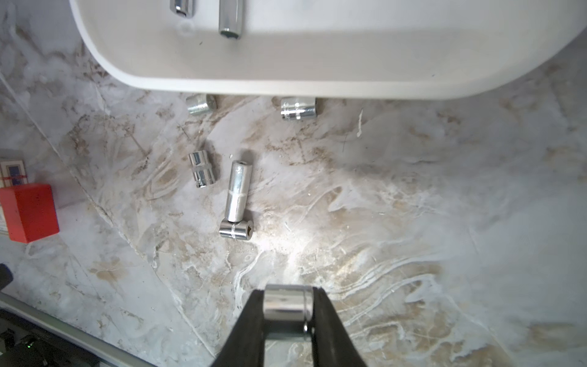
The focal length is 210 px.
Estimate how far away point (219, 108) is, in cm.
18.0
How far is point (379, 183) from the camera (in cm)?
15.9
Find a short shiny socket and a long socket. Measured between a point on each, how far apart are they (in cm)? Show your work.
Short shiny socket: pixel (202, 171), depth ~ 18.0 cm
Long socket: pixel (241, 170), depth ~ 17.1 cm
Gap in the image plane ~ 3.6 cm
Depth gap = 18.0 - 17.1 = 0.9 cm
Total distance = sqrt(gap in the image plane**2 + depth gap**2) = sqrt(3.6**2 + 0.9**2) = 3.7 cm
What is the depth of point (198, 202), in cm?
20.2
